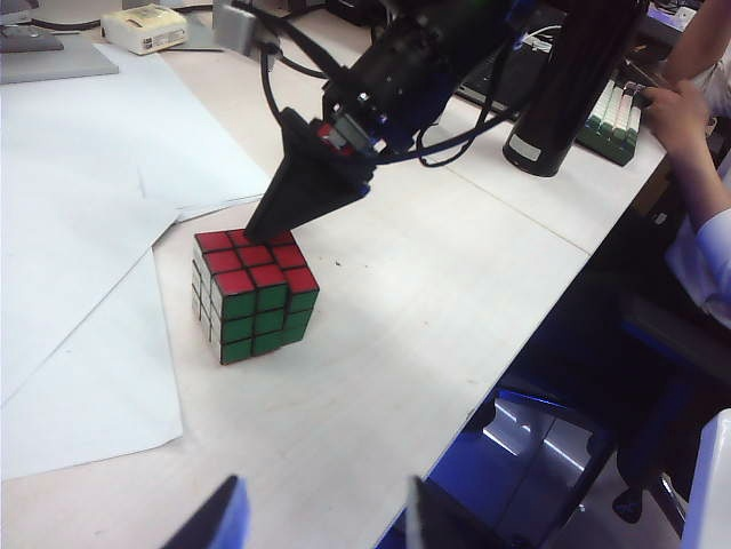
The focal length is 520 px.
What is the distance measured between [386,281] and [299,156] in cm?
15.5

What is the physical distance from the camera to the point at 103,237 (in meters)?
0.36

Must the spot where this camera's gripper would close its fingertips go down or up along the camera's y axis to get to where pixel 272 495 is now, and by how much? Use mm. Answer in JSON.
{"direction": "down", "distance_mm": 75}

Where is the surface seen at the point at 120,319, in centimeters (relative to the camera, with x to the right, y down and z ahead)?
(-15.6, 2.7, 31.9)

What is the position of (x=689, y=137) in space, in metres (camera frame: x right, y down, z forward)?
(0.478, -0.210, 0.792)

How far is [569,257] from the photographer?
511mm

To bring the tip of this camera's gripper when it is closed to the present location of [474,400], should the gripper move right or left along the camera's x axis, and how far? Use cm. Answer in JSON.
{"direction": "right", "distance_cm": 7.6}

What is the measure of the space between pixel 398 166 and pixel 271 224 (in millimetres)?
280

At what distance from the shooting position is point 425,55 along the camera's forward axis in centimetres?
29.3

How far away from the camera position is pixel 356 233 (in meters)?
0.45

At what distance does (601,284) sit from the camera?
2.641 ft

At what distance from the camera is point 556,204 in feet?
1.93

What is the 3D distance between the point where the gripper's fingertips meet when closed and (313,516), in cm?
19.1

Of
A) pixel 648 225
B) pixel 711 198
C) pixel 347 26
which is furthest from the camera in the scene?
pixel 648 225

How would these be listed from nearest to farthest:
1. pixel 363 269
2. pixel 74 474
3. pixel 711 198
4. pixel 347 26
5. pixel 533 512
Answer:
pixel 74 474, pixel 363 269, pixel 711 198, pixel 347 26, pixel 533 512

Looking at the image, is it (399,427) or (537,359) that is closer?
(399,427)

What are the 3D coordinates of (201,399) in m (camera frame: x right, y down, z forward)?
(-0.099, 0.070, 0.295)

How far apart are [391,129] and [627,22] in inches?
13.90

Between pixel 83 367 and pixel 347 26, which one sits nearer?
pixel 83 367

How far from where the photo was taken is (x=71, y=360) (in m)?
0.29

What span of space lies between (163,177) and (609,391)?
0.74 meters

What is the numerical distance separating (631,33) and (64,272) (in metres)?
0.55

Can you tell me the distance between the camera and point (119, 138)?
1.489 feet

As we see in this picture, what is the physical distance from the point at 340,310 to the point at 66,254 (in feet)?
0.61

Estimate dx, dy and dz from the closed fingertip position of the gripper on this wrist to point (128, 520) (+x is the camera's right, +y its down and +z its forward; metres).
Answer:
(-0.105, 0.075, 0.146)

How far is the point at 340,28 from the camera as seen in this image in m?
0.83

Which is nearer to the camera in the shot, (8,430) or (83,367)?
(8,430)
